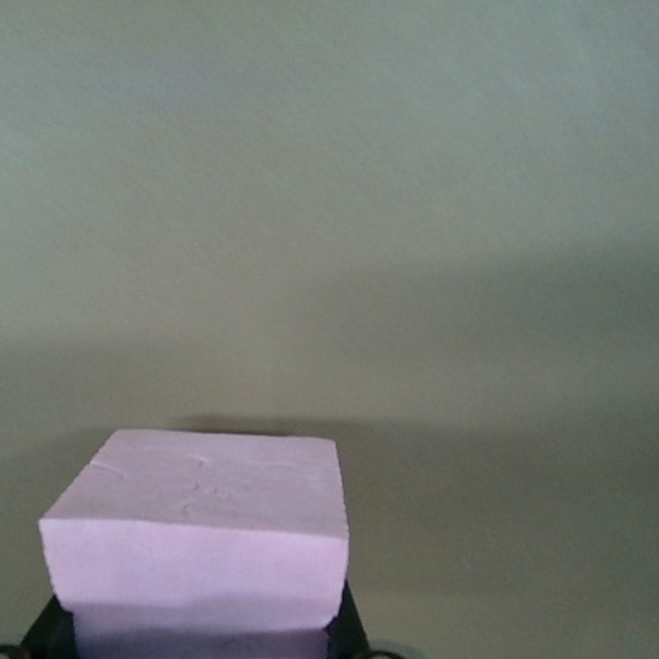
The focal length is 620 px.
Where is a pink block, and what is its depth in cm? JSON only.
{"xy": [195, 547], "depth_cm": 12.5}
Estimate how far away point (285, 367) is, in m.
0.199
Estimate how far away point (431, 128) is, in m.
0.180
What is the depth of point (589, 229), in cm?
18.6
